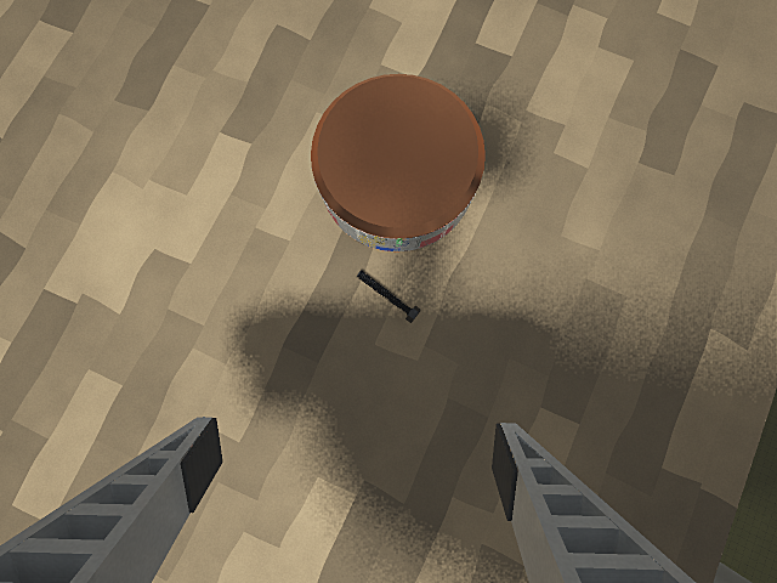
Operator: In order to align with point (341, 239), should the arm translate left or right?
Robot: Left
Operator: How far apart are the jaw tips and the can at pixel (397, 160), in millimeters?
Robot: 137 mm
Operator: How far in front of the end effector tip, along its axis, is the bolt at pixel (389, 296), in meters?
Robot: 0.120 m
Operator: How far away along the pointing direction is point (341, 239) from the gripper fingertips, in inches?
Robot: 5.4 in
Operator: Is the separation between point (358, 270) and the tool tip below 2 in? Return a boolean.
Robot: False
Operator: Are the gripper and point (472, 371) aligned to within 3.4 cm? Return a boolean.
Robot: False
